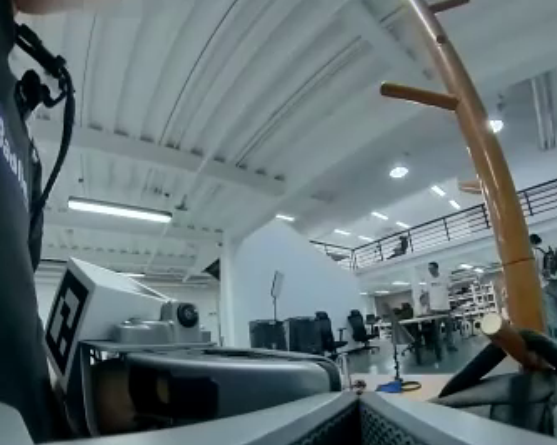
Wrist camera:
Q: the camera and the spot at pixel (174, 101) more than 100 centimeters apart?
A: Yes
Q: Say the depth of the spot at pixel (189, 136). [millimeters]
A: About 2408 millimeters
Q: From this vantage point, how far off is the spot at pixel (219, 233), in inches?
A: About 176.4 inches
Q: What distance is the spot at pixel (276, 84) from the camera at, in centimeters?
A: About 192.3 centimeters
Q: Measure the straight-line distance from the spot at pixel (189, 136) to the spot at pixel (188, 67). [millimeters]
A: About 729 millimeters
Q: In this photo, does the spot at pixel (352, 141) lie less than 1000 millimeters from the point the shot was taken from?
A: No
